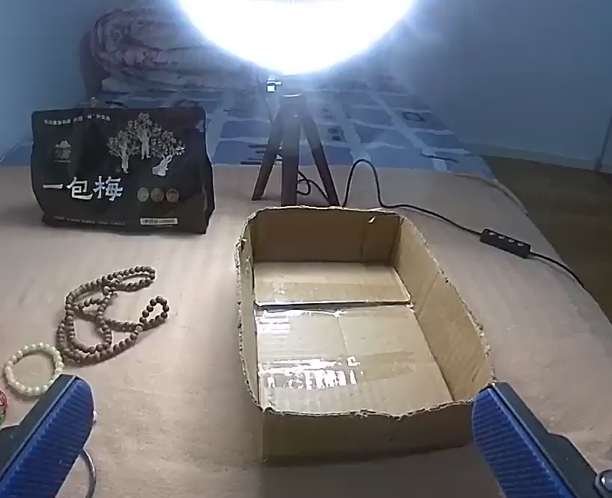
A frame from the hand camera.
The camera's distance to pixel x=161, y=432 comes out to 30.5 centimeters.
The camera's distance to pixel x=159, y=363 comes out to 36.4 centimeters.
The camera's distance to pixel x=461, y=164 comes out to 85.5 centimeters.
The camera's distance to pixel x=286, y=372 comes out to 36.0 centimeters.
The camera's distance to pixel x=555, y=203 comes out to 156.6 centimeters.
